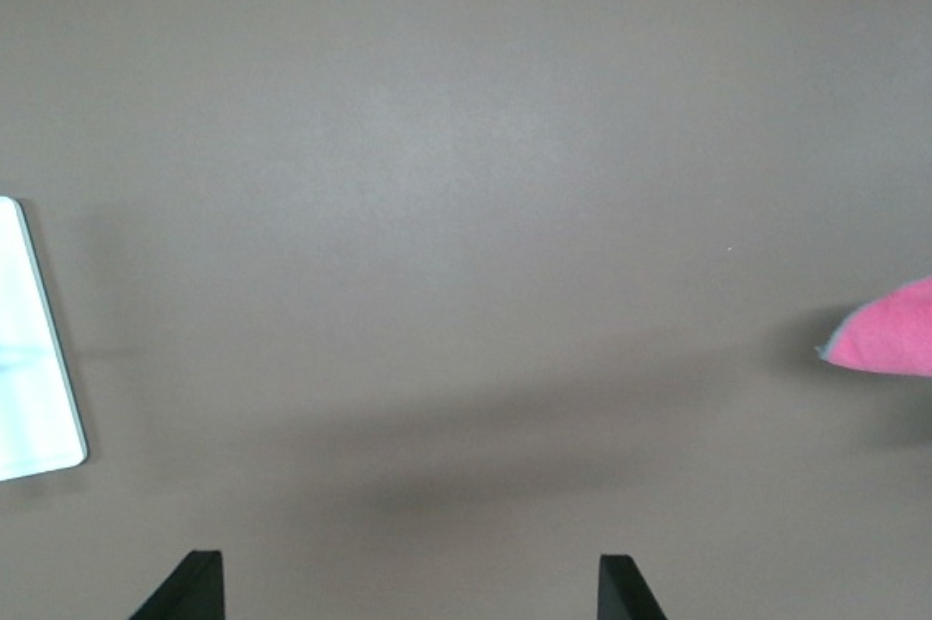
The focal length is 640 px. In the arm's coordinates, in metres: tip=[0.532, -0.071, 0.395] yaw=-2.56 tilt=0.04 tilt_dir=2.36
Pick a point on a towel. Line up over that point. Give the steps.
Towel: pixel (914, 332)
Spot straight below the gripper: (439, 339)
Error right in the picture ≈ 0.319 m
Error up in the picture ≈ 0.019 m
Picture right, in the arm's axes = (cos(yaw), sin(yaw)) = (cos(-2.56), sin(-2.56)) = (-0.836, -0.549)
Picture up, in the arm's axes = (-sin(yaw), cos(yaw)) = (0.549, -0.836)
Move = error right × picture right + error up × picture up = 0.319 × (-0.836, -0.549) + 0.019 × (0.549, -0.836) = (-0.256, -0.191) m
Goal = tip + move = (0.532, -0.071) + (-0.256, -0.191) = (0.276, -0.262) m
Length of the move = √((-0.256)² + (-0.191)²) = 0.319 m
Lined up already (within 0.02 m)? 0.319 ≥ 0.02, so no
